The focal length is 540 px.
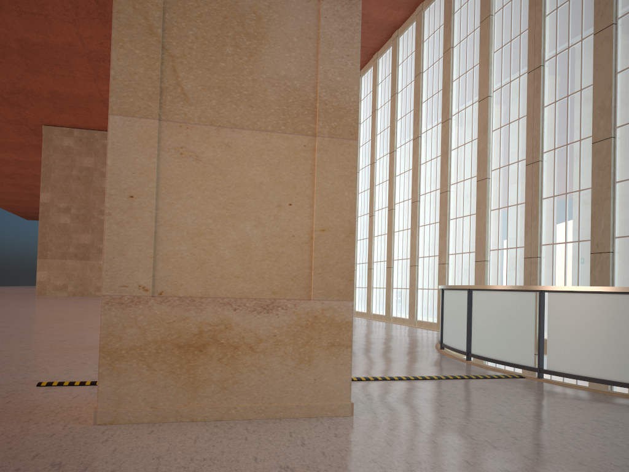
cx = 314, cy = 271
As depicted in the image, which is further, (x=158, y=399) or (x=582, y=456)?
(x=158, y=399)

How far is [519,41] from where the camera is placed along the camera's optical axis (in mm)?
21308

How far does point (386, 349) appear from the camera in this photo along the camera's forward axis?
578 inches

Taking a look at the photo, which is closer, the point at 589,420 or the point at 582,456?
the point at 582,456

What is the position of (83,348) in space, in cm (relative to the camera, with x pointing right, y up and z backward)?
(-549, -183, -1290)

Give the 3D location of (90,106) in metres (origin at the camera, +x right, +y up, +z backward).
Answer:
(-20.14, 14.89, -48.90)

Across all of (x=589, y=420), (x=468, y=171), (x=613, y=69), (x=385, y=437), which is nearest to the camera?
(x=385, y=437)

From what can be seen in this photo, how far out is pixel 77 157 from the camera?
56302 mm

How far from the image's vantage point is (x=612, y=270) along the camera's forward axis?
16.4 meters

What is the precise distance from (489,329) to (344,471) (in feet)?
25.5

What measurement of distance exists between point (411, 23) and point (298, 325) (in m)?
29.0

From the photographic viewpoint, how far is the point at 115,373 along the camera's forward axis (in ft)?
20.3

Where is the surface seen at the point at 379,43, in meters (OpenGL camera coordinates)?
(4.19, 14.59, -34.84)

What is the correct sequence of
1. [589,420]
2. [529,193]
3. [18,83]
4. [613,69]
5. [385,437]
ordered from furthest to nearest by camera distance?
1. [18,83]
2. [529,193]
3. [613,69]
4. [589,420]
5. [385,437]

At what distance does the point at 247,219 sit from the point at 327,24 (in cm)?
271

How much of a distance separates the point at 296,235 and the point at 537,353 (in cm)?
1554

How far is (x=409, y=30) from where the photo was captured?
31.5 meters

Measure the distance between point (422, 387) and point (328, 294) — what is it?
126 inches

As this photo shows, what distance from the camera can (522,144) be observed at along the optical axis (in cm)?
2097

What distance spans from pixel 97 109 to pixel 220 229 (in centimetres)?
4938

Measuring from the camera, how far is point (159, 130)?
21.0 feet

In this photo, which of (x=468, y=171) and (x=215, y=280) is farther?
(x=468, y=171)

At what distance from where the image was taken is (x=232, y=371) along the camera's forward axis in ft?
21.4
